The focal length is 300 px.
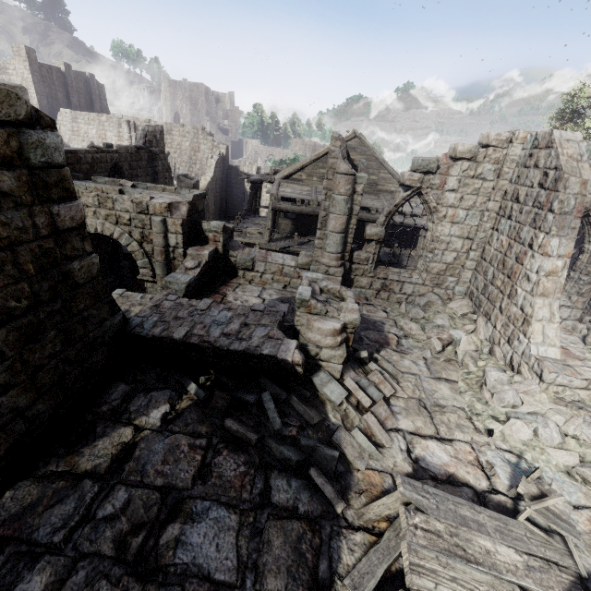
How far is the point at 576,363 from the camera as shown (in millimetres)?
6949

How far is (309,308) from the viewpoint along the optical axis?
6.12m

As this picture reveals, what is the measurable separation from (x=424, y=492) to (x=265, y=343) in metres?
3.33

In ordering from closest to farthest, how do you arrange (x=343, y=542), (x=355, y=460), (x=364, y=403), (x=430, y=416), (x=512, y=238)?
(x=343, y=542) → (x=355, y=460) → (x=364, y=403) → (x=430, y=416) → (x=512, y=238)

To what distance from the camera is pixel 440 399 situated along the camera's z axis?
6820mm

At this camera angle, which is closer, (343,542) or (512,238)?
(343,542)

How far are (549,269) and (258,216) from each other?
61.9ft

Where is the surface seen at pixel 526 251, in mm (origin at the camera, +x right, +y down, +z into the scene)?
(6119, -1160, 7816)

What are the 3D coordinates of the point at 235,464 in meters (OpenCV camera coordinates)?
(-0.97, 2.76, 4.84)

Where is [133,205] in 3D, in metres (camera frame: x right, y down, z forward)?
(-5.42, -3.01, 9.88)

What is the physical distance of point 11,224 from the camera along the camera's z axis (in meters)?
3.79

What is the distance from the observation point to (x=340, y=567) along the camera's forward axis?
3758 mm

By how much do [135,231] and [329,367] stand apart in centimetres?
841

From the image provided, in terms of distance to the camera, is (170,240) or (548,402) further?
(170,240)

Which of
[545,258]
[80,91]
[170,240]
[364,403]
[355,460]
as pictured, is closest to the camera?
[355,460]

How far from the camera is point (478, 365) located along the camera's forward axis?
26.1ft

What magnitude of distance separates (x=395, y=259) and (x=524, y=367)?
403 inches

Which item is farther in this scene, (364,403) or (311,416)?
(364,403)

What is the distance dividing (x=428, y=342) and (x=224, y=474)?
6494 mm

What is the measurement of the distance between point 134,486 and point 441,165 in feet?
37.0

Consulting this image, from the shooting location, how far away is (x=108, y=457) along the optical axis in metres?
4.71

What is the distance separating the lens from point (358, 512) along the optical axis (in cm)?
431

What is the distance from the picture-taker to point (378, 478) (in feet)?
16.0
